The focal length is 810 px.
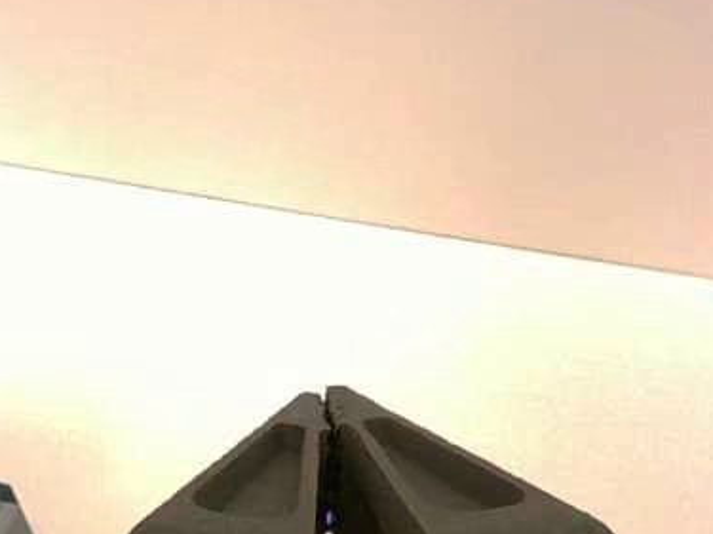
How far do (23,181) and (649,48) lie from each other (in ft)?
1.748

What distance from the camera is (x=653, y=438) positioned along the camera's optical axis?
56.5 centimetres

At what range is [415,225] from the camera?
703 millimetres

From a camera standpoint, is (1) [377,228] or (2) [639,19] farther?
(1) [377,228]

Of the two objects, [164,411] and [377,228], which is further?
[377,228]

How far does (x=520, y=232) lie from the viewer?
688 millimetres

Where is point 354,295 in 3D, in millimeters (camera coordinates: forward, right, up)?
(645, -3, -23)

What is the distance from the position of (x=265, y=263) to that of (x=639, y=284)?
0.304m

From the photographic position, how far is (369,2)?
22.85 inches

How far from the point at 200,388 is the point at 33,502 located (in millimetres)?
135

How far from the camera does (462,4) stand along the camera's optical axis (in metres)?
0.571

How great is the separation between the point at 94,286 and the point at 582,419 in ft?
1.249

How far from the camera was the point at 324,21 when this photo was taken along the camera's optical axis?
0.596 m

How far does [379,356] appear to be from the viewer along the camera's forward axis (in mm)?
600

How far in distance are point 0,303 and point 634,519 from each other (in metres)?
0.480

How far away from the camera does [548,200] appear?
0.662 m

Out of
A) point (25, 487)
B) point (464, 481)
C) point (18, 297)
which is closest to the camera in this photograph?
point (464, 481)

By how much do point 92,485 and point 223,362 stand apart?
0.130m

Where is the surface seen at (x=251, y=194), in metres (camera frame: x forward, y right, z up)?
(0.712, -0.094, 0.064)

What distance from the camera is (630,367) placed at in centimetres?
60.9

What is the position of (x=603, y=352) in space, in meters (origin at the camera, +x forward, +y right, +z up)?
(0.620, 0.182, -0.064)

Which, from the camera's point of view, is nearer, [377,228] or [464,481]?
[464,481]

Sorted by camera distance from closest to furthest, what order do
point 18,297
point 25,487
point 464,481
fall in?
point 464,481, point 25,487, point 18,297
